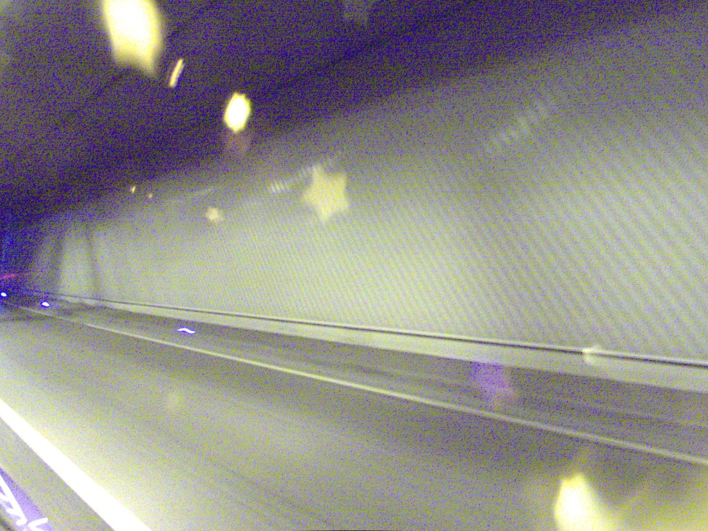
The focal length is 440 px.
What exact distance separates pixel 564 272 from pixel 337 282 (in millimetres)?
3647

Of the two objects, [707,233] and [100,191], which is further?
[100,191]

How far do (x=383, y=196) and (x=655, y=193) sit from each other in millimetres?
3493

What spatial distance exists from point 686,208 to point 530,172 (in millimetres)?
1607

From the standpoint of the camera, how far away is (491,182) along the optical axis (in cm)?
574

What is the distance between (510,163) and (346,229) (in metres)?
2.84

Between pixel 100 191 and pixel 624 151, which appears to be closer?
pixel 624 151

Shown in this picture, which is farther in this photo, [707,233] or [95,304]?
[95,304]

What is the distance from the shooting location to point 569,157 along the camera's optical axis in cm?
508

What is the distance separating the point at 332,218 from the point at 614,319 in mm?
4435

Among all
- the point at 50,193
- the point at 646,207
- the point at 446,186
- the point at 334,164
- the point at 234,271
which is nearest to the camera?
the point at 646,207

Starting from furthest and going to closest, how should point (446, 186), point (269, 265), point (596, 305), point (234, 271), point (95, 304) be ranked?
point (95, 304) → point (234, 271) → point (269, 265) → point (446, 186) → point (596, 305)

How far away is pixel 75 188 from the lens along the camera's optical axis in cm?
1736

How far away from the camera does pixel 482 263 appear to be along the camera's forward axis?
5.87 m

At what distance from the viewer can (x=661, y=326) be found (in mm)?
4598

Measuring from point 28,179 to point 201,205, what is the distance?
1252 cm

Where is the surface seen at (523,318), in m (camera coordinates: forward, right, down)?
(5.47, 2.10, 0.64)

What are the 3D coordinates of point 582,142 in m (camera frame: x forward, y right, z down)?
(4.98, 2.58, -1.35)

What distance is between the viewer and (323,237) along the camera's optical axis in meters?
7.79

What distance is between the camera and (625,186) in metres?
4.75

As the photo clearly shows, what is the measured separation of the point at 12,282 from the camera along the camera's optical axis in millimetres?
29315

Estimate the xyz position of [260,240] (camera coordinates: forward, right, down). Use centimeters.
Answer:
(899, -190, -49)

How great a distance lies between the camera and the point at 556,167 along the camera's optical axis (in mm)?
5171
